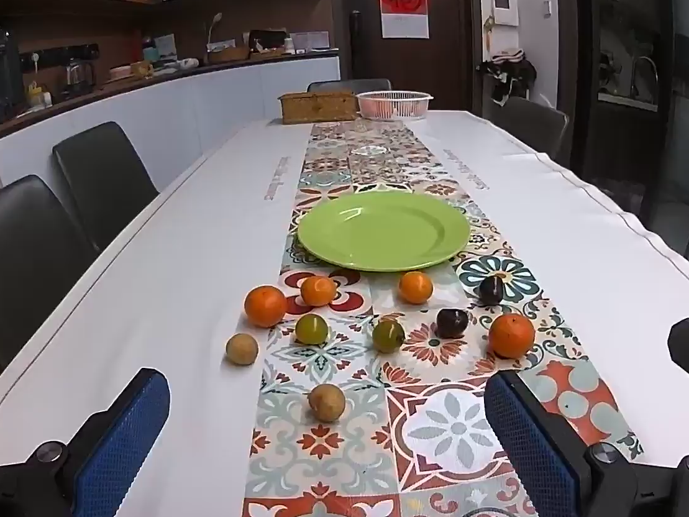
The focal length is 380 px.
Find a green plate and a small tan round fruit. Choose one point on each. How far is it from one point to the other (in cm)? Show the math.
Green plate: at (381, 232), depth ≈ 49.5 cm
Small tan round fruit: at (325, 400), depth ≈ 25.1 cm
Difference in the image plane ≈ 15.3 cm
Depth difference = 49.5 - 25.1 = 24.4 cm
Distance = √(difference in the image plane² + depth difference²) = √(15.3² + 24.4²) = 28.8 cm
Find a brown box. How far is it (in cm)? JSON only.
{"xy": [336, 105], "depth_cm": 120.8}
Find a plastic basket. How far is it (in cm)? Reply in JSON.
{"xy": [384, 105], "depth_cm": 118.6}
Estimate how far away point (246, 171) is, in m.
0.80
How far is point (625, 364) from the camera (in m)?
0.26
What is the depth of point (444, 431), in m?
0.24
